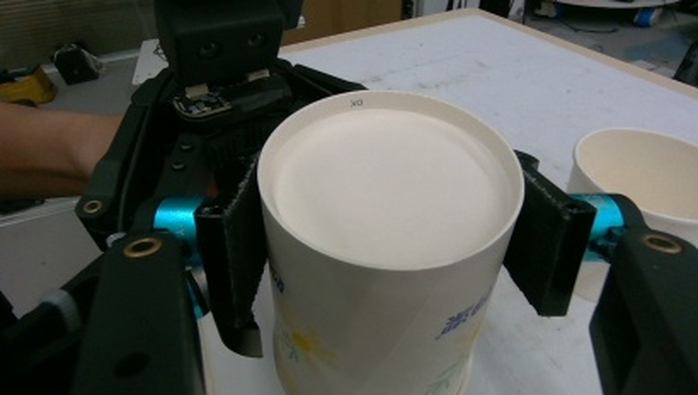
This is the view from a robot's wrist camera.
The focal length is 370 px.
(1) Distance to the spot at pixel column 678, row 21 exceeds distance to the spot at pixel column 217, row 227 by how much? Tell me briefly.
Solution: 88.5 inches more distance.
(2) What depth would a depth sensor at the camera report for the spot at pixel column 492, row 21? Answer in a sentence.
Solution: It's roughly 23.1 inches from the lens.
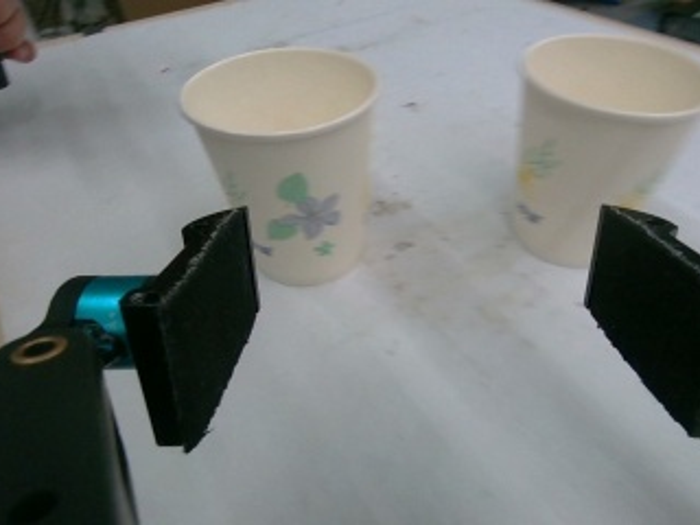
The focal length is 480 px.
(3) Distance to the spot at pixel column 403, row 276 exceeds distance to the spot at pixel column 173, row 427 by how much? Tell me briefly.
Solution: 5.4 inches more distance.
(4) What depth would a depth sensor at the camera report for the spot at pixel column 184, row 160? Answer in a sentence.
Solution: It's roughly 11.6 inches from the lens.
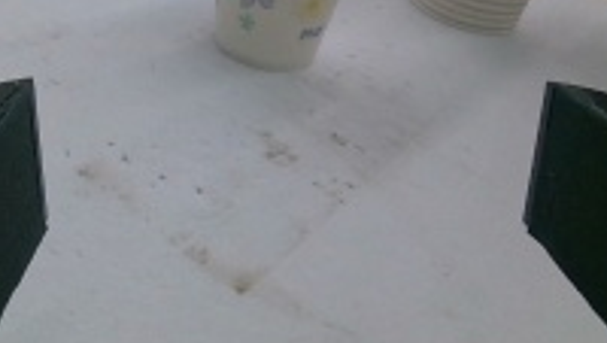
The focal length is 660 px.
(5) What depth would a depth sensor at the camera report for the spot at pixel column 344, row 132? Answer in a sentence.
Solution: It's roughly 11.4 inches from the lens.
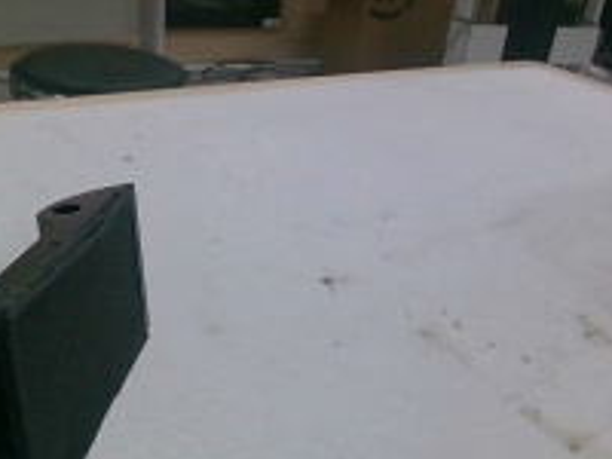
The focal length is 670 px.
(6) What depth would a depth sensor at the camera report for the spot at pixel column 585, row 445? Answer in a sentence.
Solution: It's roughly 8.7 inches from the lens.
